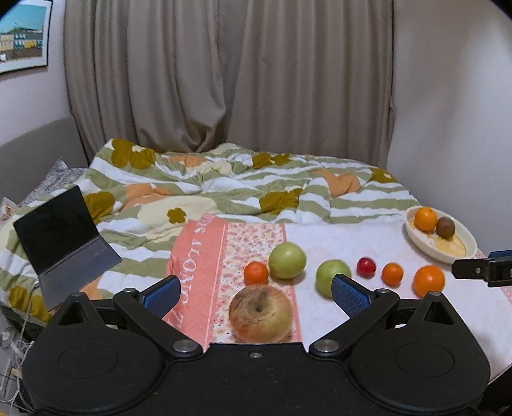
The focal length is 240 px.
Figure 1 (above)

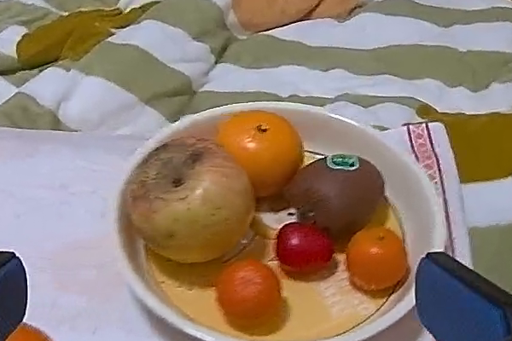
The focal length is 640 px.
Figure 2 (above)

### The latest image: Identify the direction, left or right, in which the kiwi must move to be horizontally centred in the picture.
Left.

